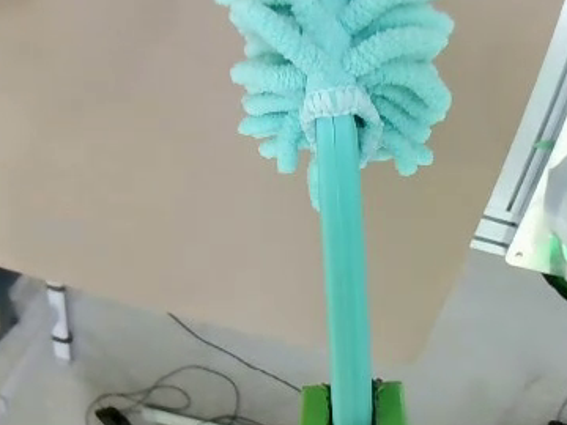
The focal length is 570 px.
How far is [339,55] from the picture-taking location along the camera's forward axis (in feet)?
0.417

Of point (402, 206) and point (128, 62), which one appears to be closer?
point (128, 62)

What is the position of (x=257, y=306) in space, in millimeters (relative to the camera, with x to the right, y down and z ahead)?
(-27, 95, 575)

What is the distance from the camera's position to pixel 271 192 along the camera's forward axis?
51.1 centimetres

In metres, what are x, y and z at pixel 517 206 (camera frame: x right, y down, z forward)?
(0.271, -0.009, 0.628)

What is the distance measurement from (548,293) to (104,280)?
1.309 meters

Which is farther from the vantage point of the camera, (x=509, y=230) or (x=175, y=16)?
(x=509, y=230)

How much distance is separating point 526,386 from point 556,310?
0.315 metres

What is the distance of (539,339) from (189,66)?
1.475 metres

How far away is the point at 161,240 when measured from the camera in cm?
55.0

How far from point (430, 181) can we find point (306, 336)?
212mm

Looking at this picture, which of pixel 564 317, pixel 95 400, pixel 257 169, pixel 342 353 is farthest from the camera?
pixel 95 400

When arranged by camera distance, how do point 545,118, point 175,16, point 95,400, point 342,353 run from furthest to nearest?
point 95,400 > point 545,118 > point 175,16 > point 342,353

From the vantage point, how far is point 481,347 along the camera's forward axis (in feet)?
5.296

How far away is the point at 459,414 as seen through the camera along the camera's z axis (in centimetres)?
175.8

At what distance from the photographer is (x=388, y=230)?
1.688 ft

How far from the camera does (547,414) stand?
171.3cm

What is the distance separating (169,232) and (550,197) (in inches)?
16.43

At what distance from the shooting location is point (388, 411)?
0.417 feet

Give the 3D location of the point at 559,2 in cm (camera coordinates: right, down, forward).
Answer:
(21.4, -17.0, 39.4)

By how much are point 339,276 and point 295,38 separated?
54mm

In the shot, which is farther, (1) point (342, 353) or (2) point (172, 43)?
(2) point (172, 43)

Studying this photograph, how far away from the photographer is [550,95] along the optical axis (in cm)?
56.1
